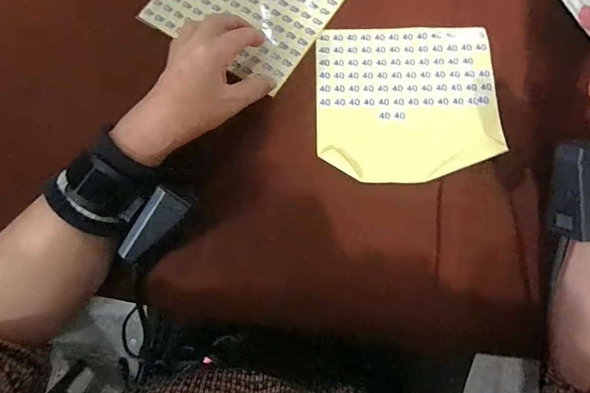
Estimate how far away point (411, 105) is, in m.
0.345
